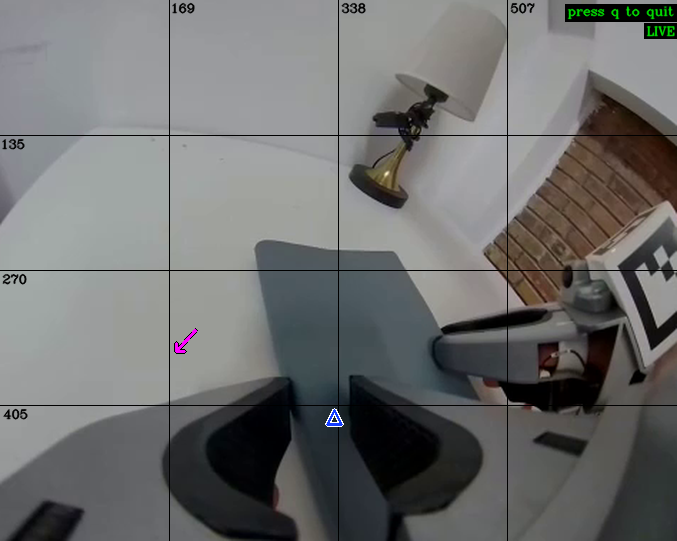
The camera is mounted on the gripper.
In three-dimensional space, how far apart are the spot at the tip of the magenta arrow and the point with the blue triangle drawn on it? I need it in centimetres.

9.7cm

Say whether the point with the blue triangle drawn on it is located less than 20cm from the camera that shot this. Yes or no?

yes

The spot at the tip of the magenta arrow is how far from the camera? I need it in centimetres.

9.5cm

